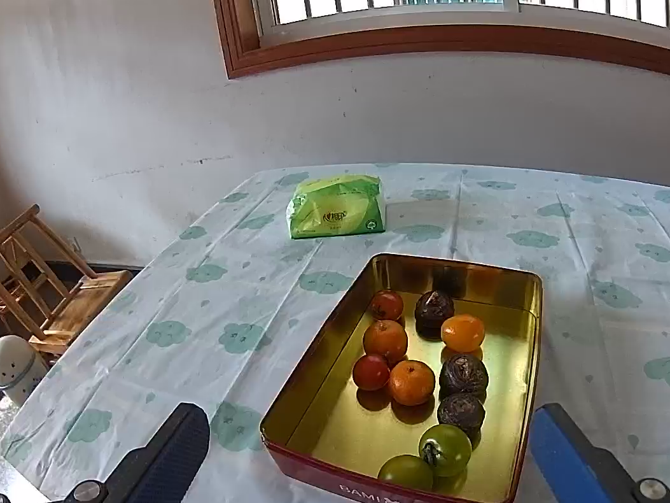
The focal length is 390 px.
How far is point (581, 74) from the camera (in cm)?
70.9
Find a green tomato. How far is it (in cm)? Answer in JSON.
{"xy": [404, 470], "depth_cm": 23.6}
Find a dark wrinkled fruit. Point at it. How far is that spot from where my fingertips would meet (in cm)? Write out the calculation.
Where the fingertips would meet: at (367, 397), depth ≈ 13.1 cm
Dark wrinkled fruit: at (461, 375), depth ≈ 30.5 cm
Ahead = object depth − fingertip depth = 30.5 − 13.1 = 17.4 cm
Right of the fingertips ≈ 7.5 cm
Down from the fingertips ≈ 3.0 cm
Straight-line distance = √(ahead² + right² + down²) = √(17.4² + 7.5² + 3.0²) = 19.2 cm
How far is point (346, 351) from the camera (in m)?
0.373
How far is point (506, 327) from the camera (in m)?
0.371
